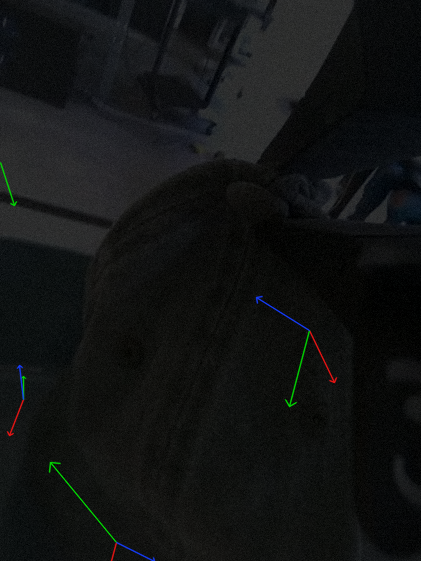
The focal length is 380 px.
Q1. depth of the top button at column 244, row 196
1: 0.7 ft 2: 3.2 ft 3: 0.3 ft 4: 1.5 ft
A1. 3

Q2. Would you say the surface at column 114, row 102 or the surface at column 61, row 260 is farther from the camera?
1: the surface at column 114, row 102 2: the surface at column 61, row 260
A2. 1

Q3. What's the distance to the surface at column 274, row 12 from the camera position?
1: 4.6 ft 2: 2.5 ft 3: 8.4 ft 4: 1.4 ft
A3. 3

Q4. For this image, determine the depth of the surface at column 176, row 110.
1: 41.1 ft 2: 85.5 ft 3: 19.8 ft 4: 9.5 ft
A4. 4

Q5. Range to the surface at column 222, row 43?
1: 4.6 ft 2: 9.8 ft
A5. 2

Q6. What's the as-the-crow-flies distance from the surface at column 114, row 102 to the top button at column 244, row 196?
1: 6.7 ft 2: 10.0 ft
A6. 2

